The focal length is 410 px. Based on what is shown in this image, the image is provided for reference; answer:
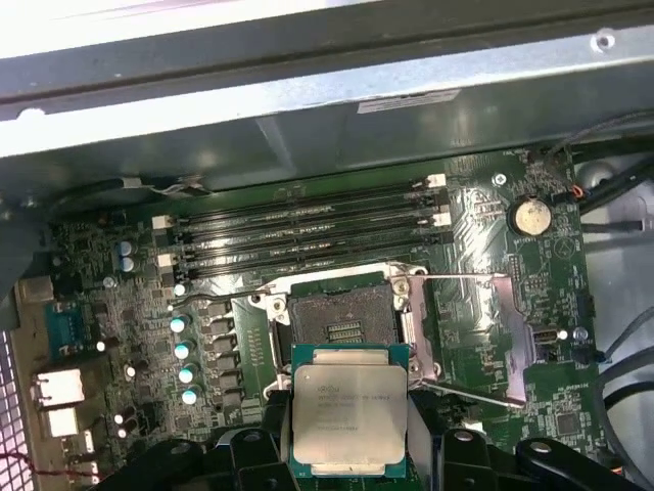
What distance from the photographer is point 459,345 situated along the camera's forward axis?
233mm

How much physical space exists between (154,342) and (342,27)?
0.687 ft

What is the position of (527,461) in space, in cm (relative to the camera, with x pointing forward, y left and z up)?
(10.2, -5.2, -5.4)

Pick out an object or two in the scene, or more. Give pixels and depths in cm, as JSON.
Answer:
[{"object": "cpu", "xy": [346, 408], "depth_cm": 15.1}, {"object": "green motherboard", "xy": [480, 235], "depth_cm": 23.1}, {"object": "open black socket", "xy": [342, 322], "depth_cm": 22.9}]

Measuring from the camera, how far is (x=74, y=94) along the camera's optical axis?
80mm

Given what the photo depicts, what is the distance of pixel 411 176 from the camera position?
0.227 meters

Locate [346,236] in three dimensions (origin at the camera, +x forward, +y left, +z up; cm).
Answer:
(22.9, -1.2, 0.8)

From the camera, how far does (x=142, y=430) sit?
0.233 m

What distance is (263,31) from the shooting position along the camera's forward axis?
0.257 ft

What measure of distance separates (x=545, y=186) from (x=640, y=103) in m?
0.064

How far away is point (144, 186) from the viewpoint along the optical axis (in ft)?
0.639

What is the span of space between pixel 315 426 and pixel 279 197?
0.125m

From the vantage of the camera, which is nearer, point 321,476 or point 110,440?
point 321,476

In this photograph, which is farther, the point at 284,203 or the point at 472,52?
the point at 284,203

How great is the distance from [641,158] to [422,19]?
9.36 inches

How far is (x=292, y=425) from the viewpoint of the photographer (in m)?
0.152

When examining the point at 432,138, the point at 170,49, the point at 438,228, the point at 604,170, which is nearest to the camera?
the point at 170,49

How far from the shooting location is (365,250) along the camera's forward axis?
22.9 cm
